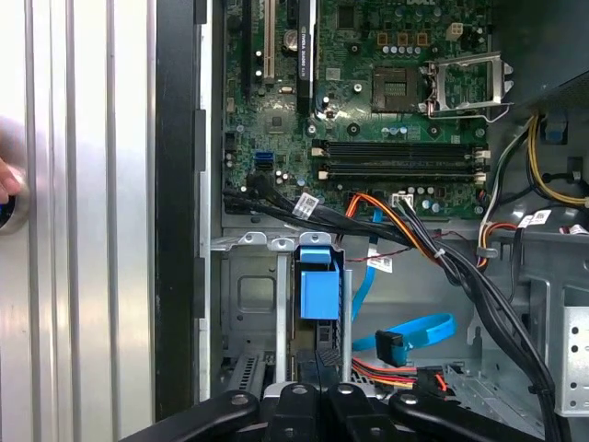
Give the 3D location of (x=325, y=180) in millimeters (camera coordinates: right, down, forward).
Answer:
(30, -41, 337)

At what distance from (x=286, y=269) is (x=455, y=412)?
0.117m

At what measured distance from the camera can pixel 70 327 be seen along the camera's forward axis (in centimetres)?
36.1

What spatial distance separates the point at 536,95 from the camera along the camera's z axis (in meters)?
0.281

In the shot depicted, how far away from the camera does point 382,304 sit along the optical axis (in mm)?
360

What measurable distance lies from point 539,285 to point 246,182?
23.9 cm

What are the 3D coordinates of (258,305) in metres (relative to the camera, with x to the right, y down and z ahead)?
(-0.033, 0.078, 0.357)

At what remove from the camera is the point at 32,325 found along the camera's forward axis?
36.1 cm

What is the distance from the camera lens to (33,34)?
357 mm

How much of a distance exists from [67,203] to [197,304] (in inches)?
9.91

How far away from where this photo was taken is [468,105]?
1.045 feet

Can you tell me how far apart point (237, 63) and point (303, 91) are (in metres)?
0.100

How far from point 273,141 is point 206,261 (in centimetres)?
17.9

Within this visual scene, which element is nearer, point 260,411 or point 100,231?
point 260,411

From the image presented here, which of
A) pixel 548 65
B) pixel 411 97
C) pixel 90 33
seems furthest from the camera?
pixel 90 33

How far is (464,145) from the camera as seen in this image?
0.332 meters

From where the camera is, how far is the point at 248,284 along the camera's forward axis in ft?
1.171

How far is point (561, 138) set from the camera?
347mm

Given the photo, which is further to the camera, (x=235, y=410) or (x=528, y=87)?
(x=528, y=87)

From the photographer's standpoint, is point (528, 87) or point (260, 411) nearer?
point (260, 411)

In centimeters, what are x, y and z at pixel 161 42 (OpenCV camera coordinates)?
(-6.5, -9.1, 18.1)

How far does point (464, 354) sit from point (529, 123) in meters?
0.226

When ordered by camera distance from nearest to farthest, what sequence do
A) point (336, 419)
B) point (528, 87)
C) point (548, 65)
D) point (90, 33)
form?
point (336, 419) < point (548, 65) < point (528, 87) < point (90, 33)
